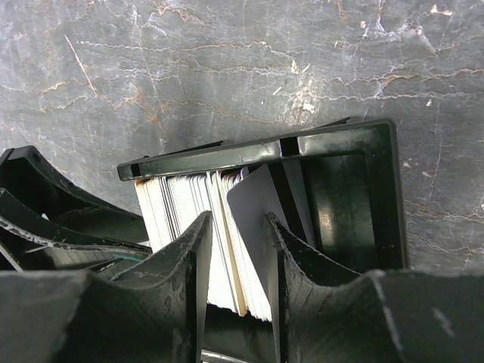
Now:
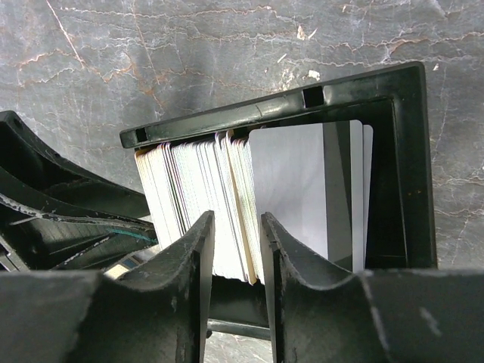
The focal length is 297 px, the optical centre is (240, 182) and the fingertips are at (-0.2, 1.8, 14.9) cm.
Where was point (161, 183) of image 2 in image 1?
[159, 213]
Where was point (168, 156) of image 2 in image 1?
[164, 188]
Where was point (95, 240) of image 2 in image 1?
[102, 264]
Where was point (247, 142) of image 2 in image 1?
[236, 179]
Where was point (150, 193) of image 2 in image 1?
[149, 222]
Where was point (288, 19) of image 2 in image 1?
[282, 54]
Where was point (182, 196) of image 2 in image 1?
[178, 227]
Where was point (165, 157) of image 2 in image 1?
[162, 189]
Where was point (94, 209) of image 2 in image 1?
[102, 235]
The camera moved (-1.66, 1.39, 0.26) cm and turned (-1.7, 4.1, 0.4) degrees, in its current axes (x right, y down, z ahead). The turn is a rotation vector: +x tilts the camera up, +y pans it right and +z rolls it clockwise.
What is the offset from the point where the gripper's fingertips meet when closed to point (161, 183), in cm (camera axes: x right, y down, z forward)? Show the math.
Match in image 1: (159, 213)
Lens distortion: small
Without the rotation = (159, 213) rotated by (1.7, -4.1, -0.4) degrees = (136, 205)
Disparity in x = 136 - 161 = -25 px
Pixels from centre = 136 - 240 = -104 px
Depth = (focal length × move right - pixels from centre × move ahead) / disparity = (297 × (-1.66) - (-104) × 0.26) / (-25) = (-493.02 - (-27.04)) / (-25) = -465.98 / (-25) = 18.6 cm
Right of the camera = (x - centre x) × depth / focal length = (161 - 240) × 18.6 / 297 = -4.9 cm
Down from the camera = (y - centre y) × depth / focal length = (183 - 182) × 18.6 / 297 = 0.1 cm
Offset = (right, down, depth) - fingertips = (-4.9, 0.1, 18.6) - (-0.2, 1.8, 14.9) = (-4.7, -1.7, 3.7) cm
Between the fingers? no
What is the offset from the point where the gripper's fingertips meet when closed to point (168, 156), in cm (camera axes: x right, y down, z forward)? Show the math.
Match in image 1: (164, 188)
Lens distortion: small
Without the rotation = (164, 188) rotated by (1.7, -4.1, -0.4) degrees = (141, 180)
Disparity in x = 141 - 168 = -27 px
Pixels from centre = 141 - 240 = -99 px
Depth = (focal length × move right - pixels from centre × move ahead) / disparity = (297 × (-1.66) - (-99) × 0.26) / (-27) = (-493.02 - (-25.74)) / (-27) = -467.28 / (-27) = 17.3 cm
Right of the camera = (x - centre x) × depth / focal length = (168 - 240) × 17.3 / 297 = -4.2 cm
Down from the camera = (y - centre y) × depth / focal length = (156 - 182) × 17.3 / 297 = -1.5 cm
Offset = (right, down, depth) - fingertips = (-4.2, -1.5, 17.3) - (-0.2, 1.8, 14.9) = (-4.0, -3.3, 2.4) cm
Between the fingers? no
